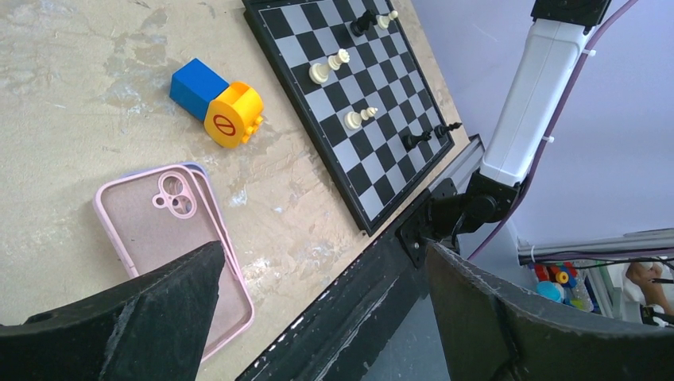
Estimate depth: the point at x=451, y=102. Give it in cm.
72.5 centimeters
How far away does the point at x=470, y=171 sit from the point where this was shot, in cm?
71.7 centimeters
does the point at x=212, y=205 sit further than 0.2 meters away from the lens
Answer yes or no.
yes
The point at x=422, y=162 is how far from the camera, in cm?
55.9 centimeters
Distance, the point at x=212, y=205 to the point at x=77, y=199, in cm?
10.0 centimeters
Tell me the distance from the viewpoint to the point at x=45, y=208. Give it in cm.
24.1 centimeters
